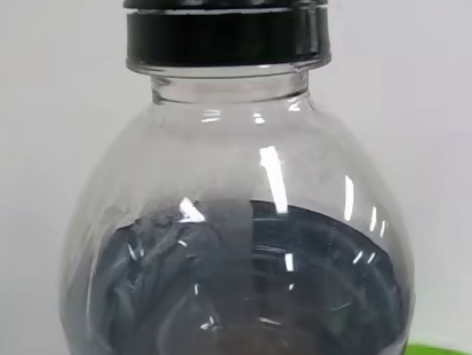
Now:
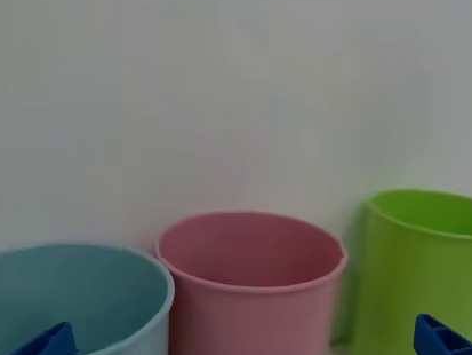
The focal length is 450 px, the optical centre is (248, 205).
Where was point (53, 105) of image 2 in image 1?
out of view
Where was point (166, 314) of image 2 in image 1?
out of view
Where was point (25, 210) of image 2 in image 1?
out of view
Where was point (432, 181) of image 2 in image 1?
[434, 329]
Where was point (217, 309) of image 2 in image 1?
out of view
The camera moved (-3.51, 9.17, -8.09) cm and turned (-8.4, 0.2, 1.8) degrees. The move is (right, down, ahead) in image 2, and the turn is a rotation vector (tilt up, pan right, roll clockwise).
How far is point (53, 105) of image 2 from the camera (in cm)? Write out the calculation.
Match in image 1: out of view, so can't triangulate
Depth ≈ 35.4 cm
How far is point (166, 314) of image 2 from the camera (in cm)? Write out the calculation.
Match in image 1: out of view, so can't triangulate
Depth ≈ 28.2 cm
